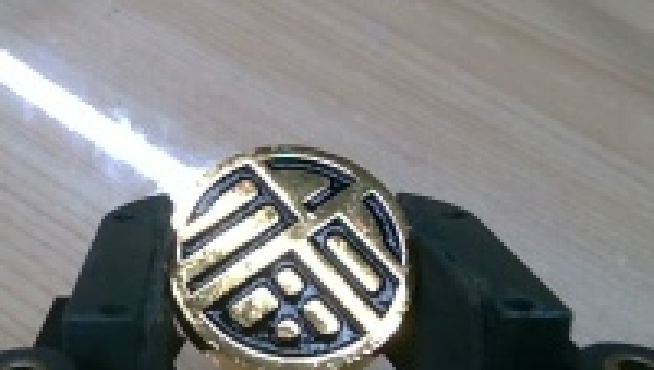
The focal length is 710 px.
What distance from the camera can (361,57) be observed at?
170 mm

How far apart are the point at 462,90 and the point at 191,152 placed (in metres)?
0.063

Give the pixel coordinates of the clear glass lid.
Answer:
(21, 54)

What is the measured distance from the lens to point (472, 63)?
173 mm

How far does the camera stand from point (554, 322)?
7.3 cm

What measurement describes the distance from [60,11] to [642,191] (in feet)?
0.453

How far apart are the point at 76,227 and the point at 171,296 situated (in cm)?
6.6

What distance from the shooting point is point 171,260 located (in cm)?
8.6

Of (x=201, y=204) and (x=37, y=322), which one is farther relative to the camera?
(x=37, y=322)

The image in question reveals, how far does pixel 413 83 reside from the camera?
0.168 meters

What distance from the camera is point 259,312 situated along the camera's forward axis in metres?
0.083

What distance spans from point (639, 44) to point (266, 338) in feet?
0.451

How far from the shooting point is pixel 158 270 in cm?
7.9

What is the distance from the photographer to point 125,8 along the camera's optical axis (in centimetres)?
17.0

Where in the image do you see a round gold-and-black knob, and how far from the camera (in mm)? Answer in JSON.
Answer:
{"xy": [289, 263], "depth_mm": 86}

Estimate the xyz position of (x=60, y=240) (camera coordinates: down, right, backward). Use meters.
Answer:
(0.011, -0.054, -0.139)

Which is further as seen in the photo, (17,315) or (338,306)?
(17,315)

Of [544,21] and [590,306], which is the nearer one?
[590,306]

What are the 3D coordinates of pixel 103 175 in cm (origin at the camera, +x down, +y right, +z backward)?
(-0.2, -4.8, -14.7)
